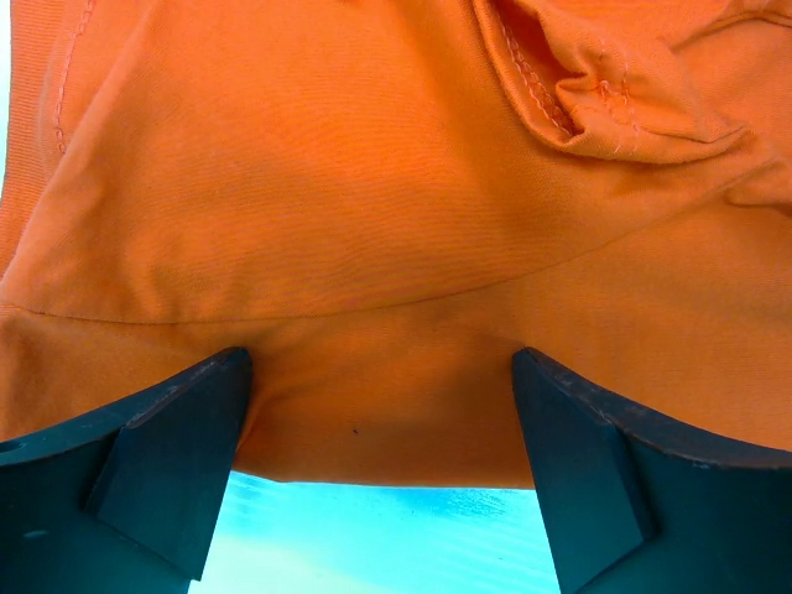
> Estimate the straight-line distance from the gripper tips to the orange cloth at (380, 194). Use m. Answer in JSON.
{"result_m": 0.049}
